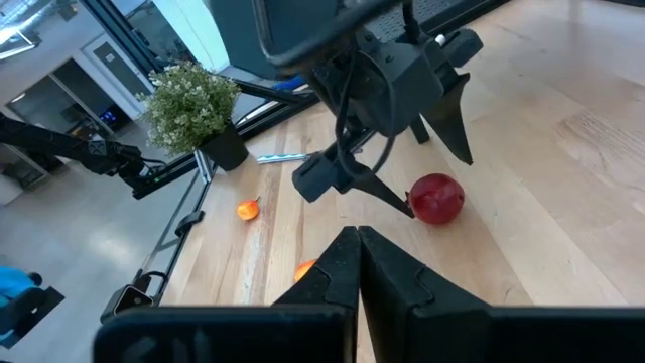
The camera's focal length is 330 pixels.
As for the small orange fruit @ (247,207) and the dark red fruit @ (435,197), the farther away is the small orange fruit.
The real-world width of the dark red fruit @ (435,197) is close to 45 millimeters.
The vector from the small orange fruit @ (247,207) to the dark red fruit @ (435,197) has a length of 285 millimeters.
